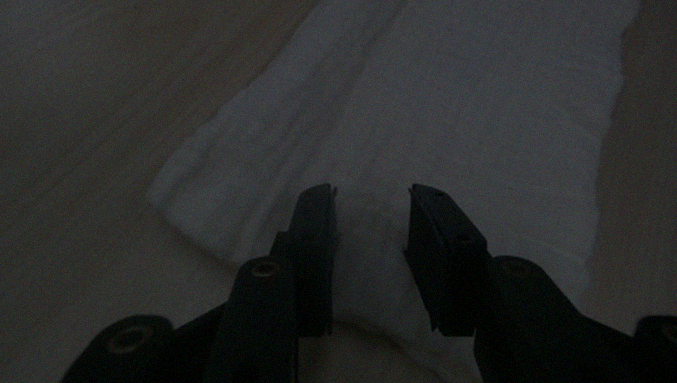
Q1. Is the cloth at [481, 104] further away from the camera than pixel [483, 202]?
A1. Yes.

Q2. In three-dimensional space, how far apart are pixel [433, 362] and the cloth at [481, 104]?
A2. Approximately 4.3 inches.

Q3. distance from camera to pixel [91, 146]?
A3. Approximately 4.4 inches.

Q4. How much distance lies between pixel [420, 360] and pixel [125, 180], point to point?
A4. Approximately 4.2 inches.

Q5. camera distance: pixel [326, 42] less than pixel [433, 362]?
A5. No.

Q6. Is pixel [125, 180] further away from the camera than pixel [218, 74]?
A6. No.

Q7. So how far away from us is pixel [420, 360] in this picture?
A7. Approximately 4.1 inches.

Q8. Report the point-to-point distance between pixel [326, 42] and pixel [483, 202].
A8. Approximately 3.7 inches.

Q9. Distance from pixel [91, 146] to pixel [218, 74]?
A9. Approximately 2.0 inches.

